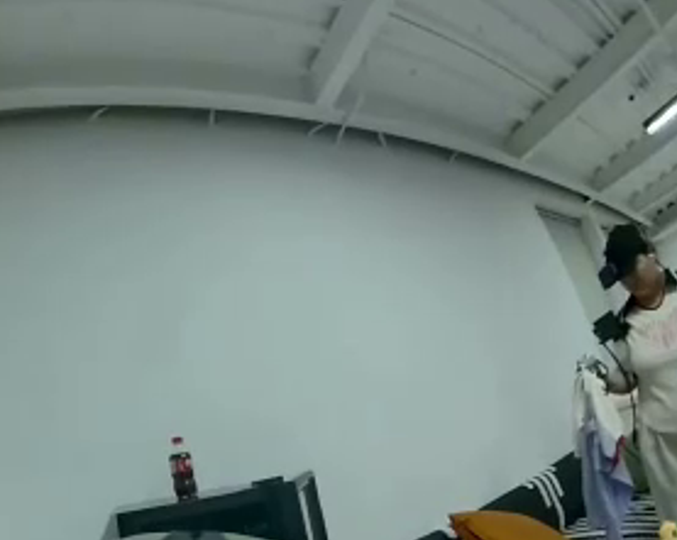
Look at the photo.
Please tell me whether point (353, 436) or point (299, 42) is farther from the camera.
A: point (353, 436)
B: point (299, 42)
Answer: B
depth from camera for point (101, 282)
A: 1.1 m
B: 2.0 m
Answer: A
What distance separates point (262, 504) from the camera?
A: 1.1 m
B: 0.7 m
C: 1.8 m
D: 2.8 m
Answer: B
Which one is more distant from the lens: point (208, 133) or point (62, 309)?
A: point (62, 309)
B: point (208, 133)
Answer: B
Taking depth into account, what's the distance between point (304, 331) and point (262, 504)?
A: 1.3 m
B: 0.8 m
Answer: B
Taking depth into account, what's the distance between point (101, 282) and point (353, 436)?
A: 1.7 m
B: 1.1 m
C: 0.5 m
D: 0.7 m
Answer: B
is point (304, 331) closer than 3 m to the camera
A: No
B: Yes
Answer: B
